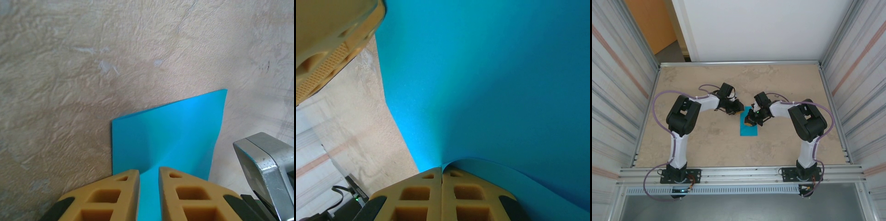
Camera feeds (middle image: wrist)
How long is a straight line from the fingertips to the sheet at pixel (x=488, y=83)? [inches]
2.4 inches
